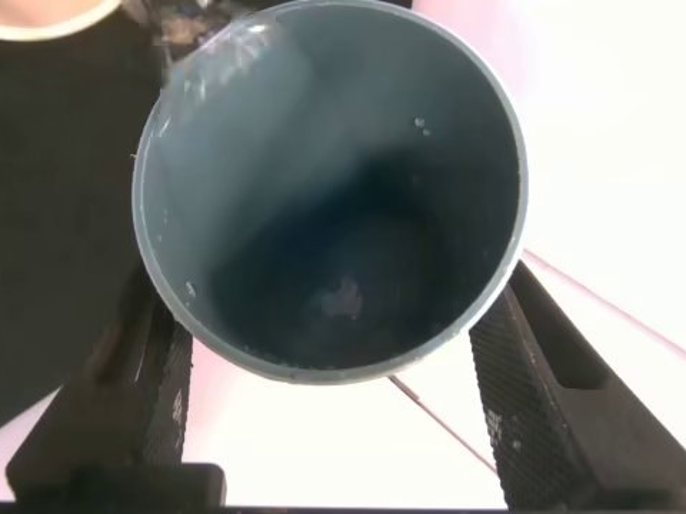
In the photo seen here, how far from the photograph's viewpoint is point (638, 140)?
39.0 centimetres

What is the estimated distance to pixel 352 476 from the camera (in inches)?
14.06

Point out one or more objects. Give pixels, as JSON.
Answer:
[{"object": "teal cup", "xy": [327, 186]}]

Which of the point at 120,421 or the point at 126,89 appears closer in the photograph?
the point at 120,421

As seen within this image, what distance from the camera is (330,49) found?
0.313 feet

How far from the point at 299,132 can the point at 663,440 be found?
0.093 meters

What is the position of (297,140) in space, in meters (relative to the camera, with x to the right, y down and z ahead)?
(-0.012, -0.030, 0.118)

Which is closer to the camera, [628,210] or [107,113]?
[107,113]

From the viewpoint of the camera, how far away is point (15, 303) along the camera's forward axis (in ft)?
0.868

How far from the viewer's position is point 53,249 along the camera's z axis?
268 millimetres

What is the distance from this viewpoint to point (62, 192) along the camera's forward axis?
0.827 ft

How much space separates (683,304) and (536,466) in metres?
0.431

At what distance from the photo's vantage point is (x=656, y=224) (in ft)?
1.334

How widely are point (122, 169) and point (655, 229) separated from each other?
416 mm

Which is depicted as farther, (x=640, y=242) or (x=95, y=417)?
(x=640, y=242)

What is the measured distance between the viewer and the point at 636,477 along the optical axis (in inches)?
2.71

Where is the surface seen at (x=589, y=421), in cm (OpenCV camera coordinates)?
(3.8, 2.6, 7.6)

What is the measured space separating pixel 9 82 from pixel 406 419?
33.9 cm
